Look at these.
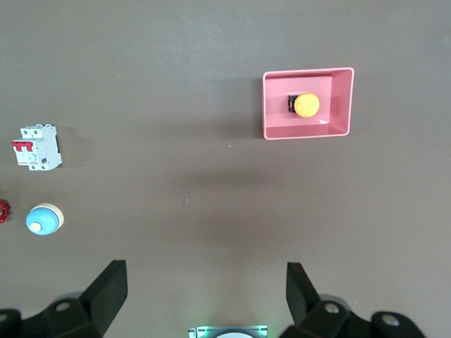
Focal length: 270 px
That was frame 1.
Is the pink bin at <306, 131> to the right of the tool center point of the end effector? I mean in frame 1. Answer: Yes
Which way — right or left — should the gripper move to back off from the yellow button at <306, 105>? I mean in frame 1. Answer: Left
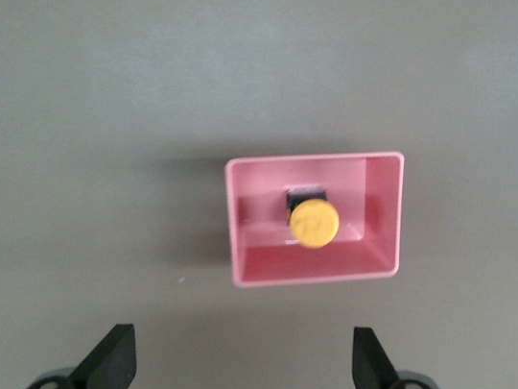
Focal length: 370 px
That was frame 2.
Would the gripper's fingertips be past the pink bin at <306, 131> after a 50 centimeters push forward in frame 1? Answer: Yes
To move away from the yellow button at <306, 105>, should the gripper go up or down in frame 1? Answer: Down
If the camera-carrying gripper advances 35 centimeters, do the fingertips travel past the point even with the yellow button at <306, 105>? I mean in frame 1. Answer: Yes
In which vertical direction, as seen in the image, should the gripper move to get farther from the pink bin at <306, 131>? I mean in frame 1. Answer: Down
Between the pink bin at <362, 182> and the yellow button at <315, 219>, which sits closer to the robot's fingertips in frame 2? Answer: The yellow button
